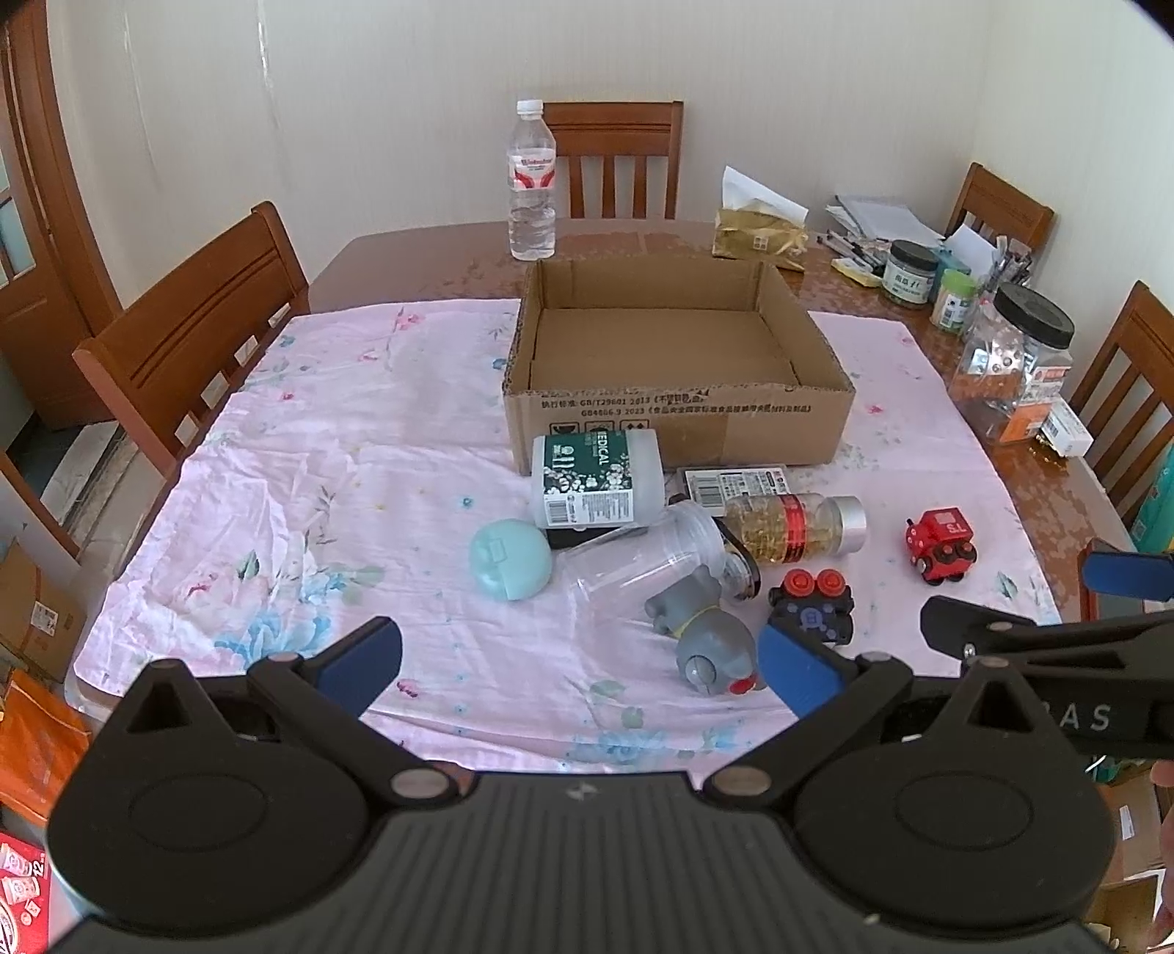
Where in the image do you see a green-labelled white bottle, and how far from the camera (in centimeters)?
(599, 478), 33.7 centimeters
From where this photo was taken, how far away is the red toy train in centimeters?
roughly 32.5 centimeters
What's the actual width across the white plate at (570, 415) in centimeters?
not in frame
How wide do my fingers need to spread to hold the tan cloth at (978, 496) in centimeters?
not in frame
